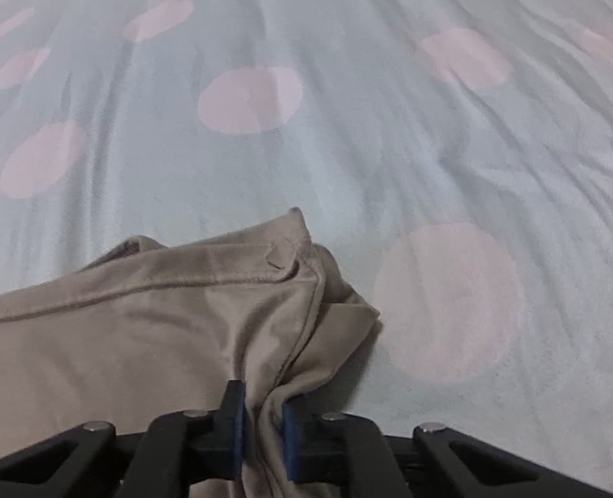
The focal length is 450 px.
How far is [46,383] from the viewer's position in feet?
0.58

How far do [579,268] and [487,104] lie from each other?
0.12 m

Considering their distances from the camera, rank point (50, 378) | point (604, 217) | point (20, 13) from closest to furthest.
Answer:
point (50, 378), point (604, 217), point (20, 13)

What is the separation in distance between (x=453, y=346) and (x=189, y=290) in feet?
0.35

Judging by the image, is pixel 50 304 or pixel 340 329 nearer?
pixel 340 329

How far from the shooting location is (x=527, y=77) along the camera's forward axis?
0.880 ft

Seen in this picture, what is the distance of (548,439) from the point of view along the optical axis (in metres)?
0.15

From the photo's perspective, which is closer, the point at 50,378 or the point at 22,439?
the point at 22,439

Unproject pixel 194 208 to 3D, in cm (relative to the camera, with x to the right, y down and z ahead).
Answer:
(-5.6, -2.1, 22.6)

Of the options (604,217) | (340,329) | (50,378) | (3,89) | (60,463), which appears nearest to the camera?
(60,463)

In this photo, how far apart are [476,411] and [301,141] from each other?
0.532ft

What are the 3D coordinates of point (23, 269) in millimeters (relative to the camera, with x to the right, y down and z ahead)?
(-154, 9, 217)

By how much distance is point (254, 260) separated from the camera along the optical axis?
7.05 inches

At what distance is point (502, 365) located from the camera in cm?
16.7

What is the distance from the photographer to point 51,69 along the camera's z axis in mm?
350

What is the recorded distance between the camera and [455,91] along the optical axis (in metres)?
0.26

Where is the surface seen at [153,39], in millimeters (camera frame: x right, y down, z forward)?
(-125, -181, 345)

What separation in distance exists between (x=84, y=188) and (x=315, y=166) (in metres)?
0.14

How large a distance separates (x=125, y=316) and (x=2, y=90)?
1.073 feet

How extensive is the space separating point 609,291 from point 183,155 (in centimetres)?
23.3

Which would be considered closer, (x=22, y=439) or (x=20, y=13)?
(x=22, y=439)

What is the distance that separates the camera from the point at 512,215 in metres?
0.21

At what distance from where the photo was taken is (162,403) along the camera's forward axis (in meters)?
0.15
